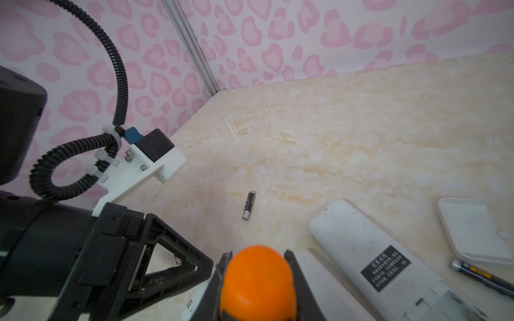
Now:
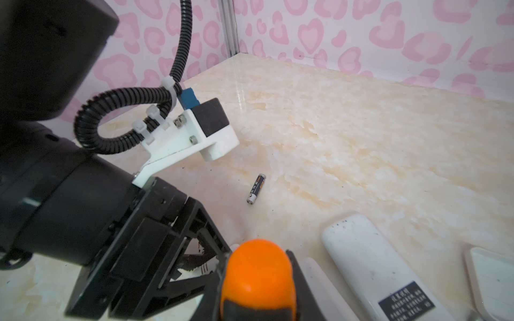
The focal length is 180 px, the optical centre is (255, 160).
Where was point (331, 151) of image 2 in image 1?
[308, 151]
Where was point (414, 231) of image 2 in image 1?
[391, 200]
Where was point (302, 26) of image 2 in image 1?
[264, 53]
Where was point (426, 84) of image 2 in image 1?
[385, 64]
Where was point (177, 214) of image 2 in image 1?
moved
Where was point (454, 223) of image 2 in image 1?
[425, 182]
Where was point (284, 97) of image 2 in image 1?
[262, 117]
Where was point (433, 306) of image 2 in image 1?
[409, 263]
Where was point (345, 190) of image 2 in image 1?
[325, 183]
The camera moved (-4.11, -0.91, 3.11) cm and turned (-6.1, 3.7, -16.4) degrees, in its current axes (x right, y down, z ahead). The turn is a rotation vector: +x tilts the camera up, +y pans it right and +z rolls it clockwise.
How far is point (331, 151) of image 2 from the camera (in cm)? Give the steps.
In image 1: (308, 151)
Lens distortion: small
Without the rotation = (308, 151) rotated by (6.1, -3.7, 16.4) degrees = (299, 146)
Disparity in x = 299 - 331 = -32 px
Pixels from centre = 299 - 255 = 44 px
Depth = (focal length · move right - pixels from centre · move ahead) / disparity = (180 · (-4.11) - 44 · 3.11) / (-32) = (-739.8 - 136.84) / (-32) = -876.64 / (-32) = 27.4 cm
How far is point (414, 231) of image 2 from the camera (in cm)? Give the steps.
In image 1: (391, 200)
Lens distortion: small
Without the rotation = (391, 200) rotated by (6.1, -3.7, 16.4) degrees = (358, 212)
Disparity in x = 358 - 414 = -56 px
Pixels from centre = 358 - 255 = 103 px
Depth = (focal length · move right - pixels from centre · move ahead) / disparity = (180 · (-4.11) - 103 · 3.11) / (-56) = (-739.8 - 320.33) / (-56) = -1060.13 / (-56) = 18.9 cm
